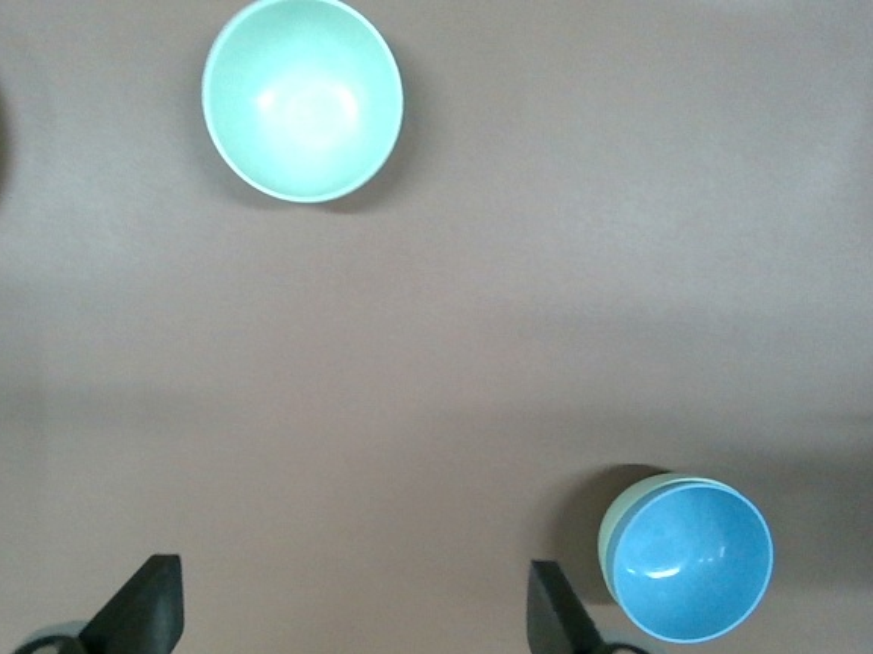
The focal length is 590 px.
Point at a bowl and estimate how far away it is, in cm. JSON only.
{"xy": [302, 79], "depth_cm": 43.1}
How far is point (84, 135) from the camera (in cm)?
44.8
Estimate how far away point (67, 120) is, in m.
0.45
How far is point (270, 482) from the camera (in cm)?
50.8
